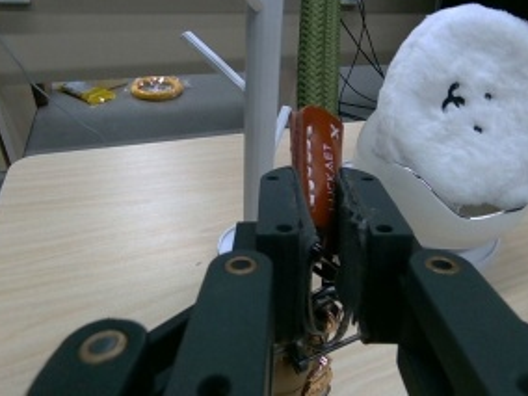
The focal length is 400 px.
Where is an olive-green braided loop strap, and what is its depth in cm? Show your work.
Location: (318, 28)
Opposite edges: (300, 33), (339, 33)
Size in the image = 339 - 300 = 39 px
Actual size ≈ 1.3 cm
Distance = focal length × actual size / size in the image = 400 × 1.3 / 39 = 13.3 cm
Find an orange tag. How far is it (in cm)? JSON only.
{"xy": [316, 166], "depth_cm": 11.4}
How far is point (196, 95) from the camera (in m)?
2.156
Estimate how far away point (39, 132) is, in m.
1.665
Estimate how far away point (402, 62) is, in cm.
27.8
